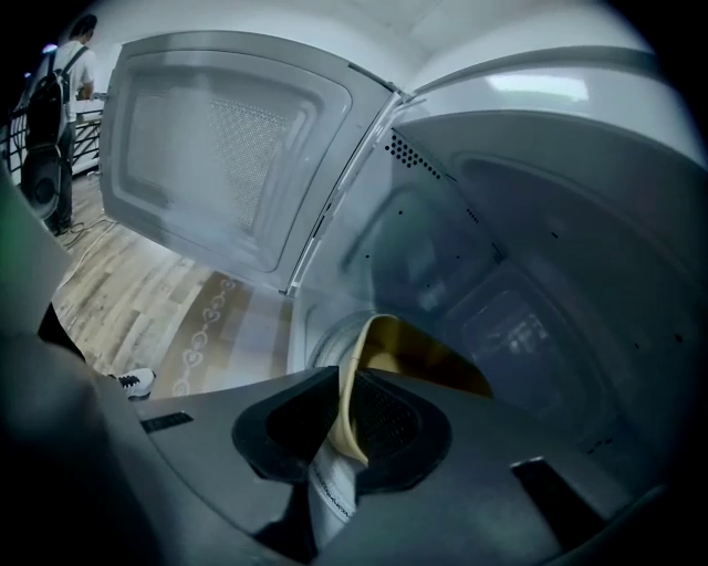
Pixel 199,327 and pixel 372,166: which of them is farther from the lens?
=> pixel 199,327
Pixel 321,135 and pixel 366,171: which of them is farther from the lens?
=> pixel 366,171
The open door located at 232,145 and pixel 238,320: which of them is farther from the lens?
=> pixel 238,320
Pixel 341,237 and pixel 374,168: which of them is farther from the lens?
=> pixel 341,237
